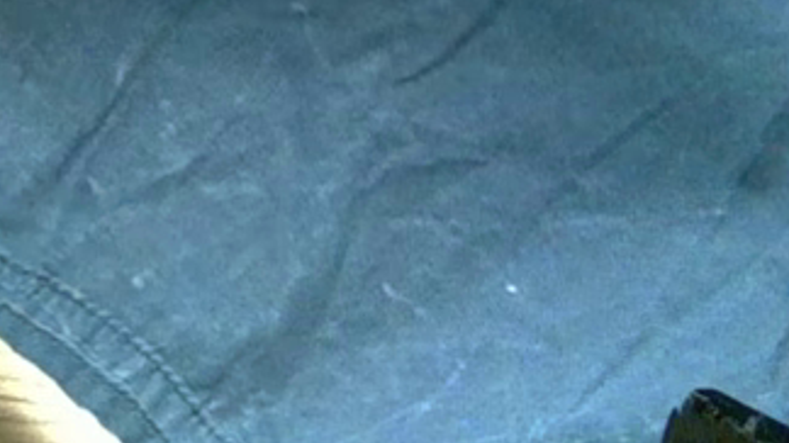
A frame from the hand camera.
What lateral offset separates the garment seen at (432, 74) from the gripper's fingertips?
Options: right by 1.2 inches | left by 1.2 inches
right by 1.2 inches

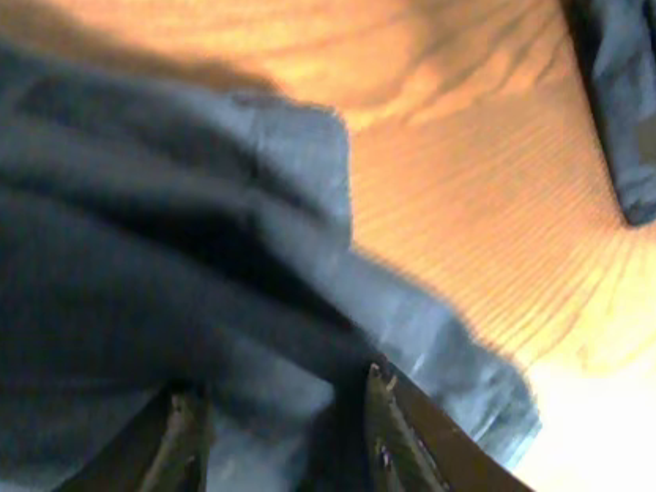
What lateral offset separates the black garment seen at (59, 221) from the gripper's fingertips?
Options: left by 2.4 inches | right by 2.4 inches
left by 2.4 inches

